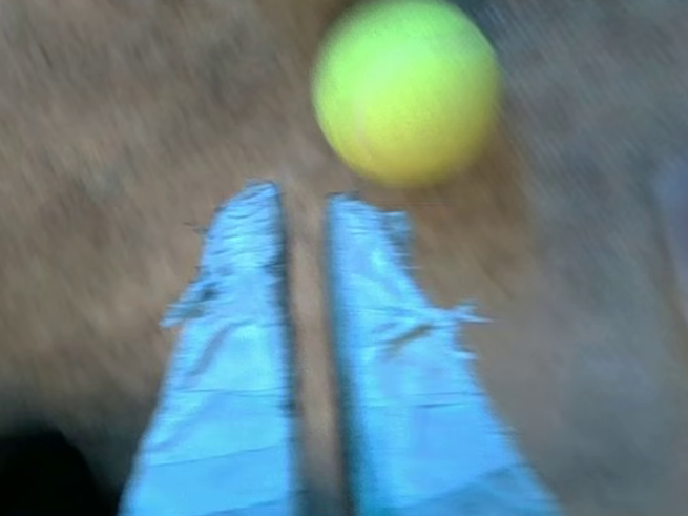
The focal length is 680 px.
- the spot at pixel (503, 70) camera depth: 28.1 cm
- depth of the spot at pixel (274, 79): 28.7 cm
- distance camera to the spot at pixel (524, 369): 38.3 cm
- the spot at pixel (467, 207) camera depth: 32.2 cm
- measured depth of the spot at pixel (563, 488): 44.5 cm
